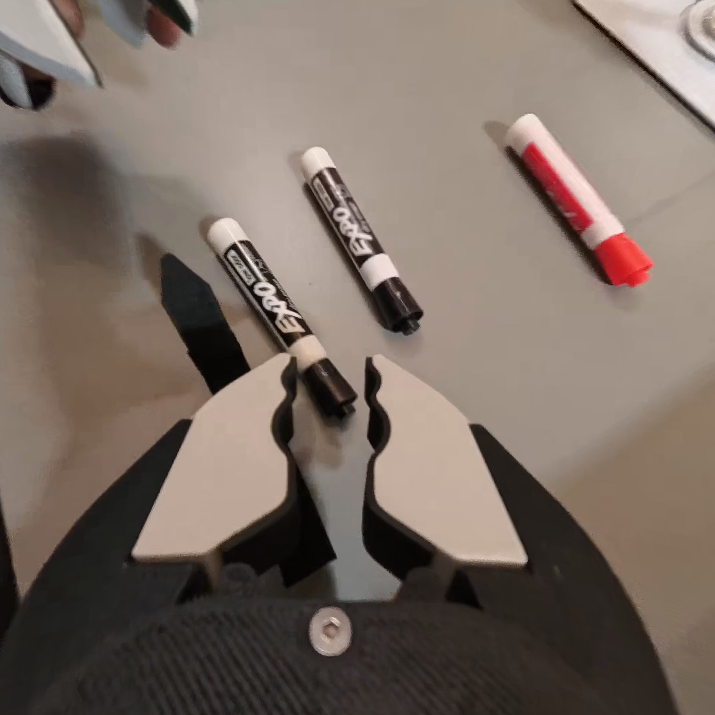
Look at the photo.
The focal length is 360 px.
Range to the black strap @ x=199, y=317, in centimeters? 15.2 centimeters
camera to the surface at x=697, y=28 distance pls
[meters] 0.305 meters
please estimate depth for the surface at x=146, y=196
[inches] 8.4 inches
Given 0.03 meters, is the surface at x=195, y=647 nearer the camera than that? no
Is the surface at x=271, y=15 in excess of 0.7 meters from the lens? no
